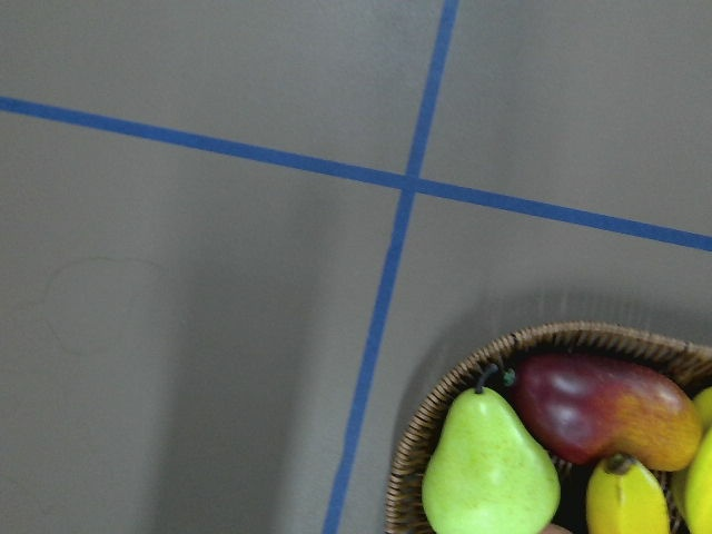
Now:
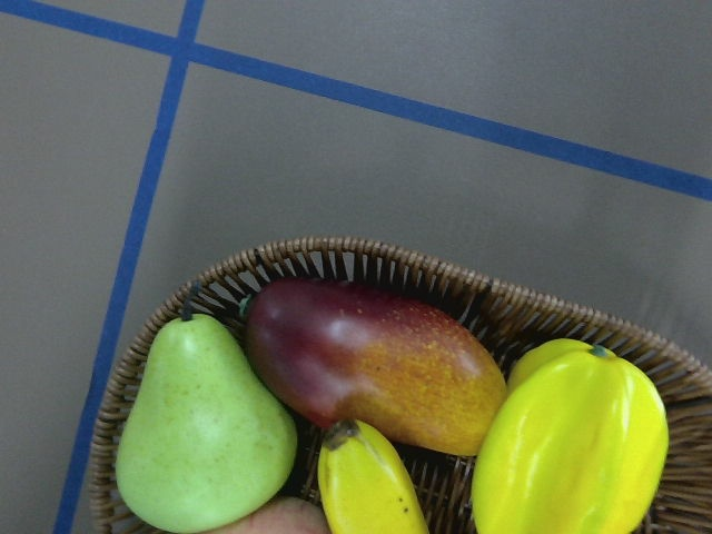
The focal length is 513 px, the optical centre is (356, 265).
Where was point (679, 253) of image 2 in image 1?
out of view
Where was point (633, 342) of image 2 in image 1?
out of view
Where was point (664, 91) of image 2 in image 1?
out of view
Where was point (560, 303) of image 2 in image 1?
out of view
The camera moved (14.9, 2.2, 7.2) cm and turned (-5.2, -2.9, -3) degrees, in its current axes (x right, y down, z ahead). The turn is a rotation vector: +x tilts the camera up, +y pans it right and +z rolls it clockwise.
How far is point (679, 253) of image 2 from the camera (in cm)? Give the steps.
In image 1: out of view, so can't triangulate
Depth ≈ 25.3 cm
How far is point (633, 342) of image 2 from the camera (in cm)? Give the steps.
In image 1: out of view, so can't triangulate
Depth ≈ 21.7 cm
